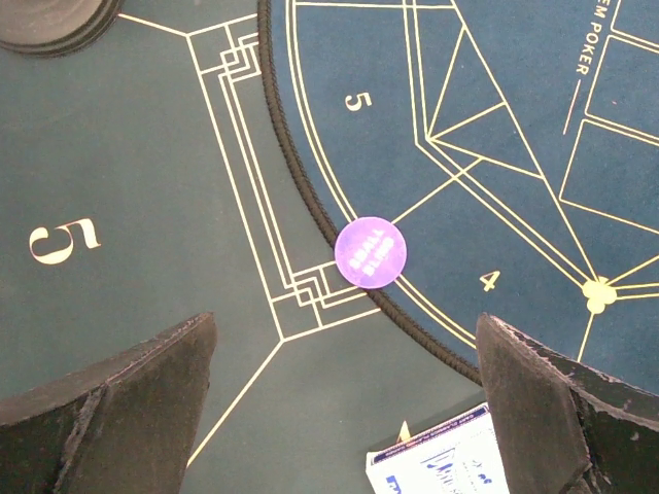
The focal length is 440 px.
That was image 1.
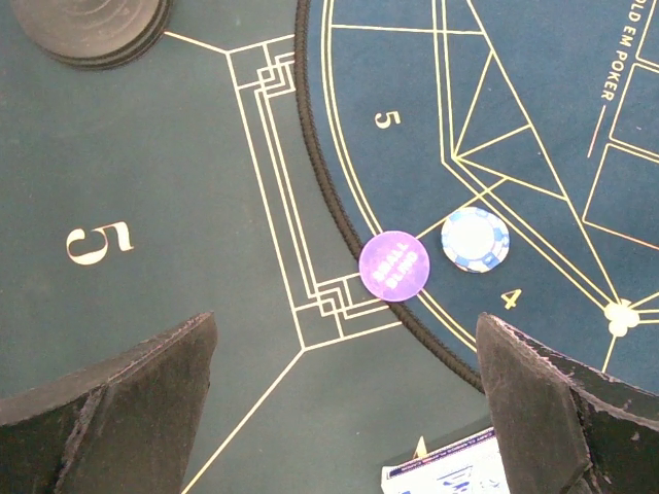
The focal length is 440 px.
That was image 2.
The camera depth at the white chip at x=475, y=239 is 283 mm.
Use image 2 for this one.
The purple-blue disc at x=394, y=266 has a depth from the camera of 294 mm.
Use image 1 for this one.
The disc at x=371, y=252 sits 290 mm from the camera.
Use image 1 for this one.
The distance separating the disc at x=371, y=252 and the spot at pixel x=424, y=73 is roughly 128 mm.
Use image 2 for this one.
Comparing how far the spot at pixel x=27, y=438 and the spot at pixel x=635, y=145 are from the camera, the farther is the spot at pixel x=635, y=145.
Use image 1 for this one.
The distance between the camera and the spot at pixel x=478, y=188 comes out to 293 mm.
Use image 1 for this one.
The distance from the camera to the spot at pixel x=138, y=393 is 100 mm.
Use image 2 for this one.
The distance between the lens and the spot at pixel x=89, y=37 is 319 mm.
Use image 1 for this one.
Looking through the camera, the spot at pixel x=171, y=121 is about 309 mm away.
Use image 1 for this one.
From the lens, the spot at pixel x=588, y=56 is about 292 mm away.
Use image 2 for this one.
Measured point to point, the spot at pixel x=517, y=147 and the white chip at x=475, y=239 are 75 mm apart.
